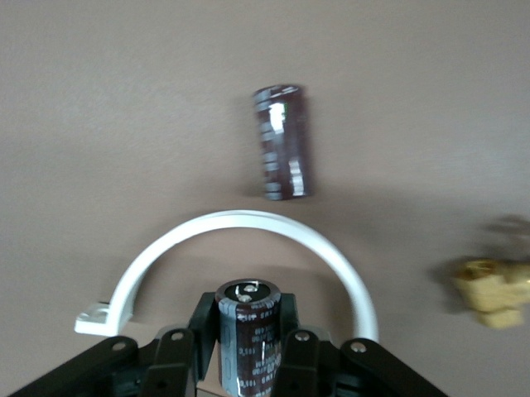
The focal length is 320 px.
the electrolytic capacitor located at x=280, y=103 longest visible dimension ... 2.4 inches
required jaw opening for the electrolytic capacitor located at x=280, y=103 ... 1.0 inches
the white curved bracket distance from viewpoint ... 7.6 inches
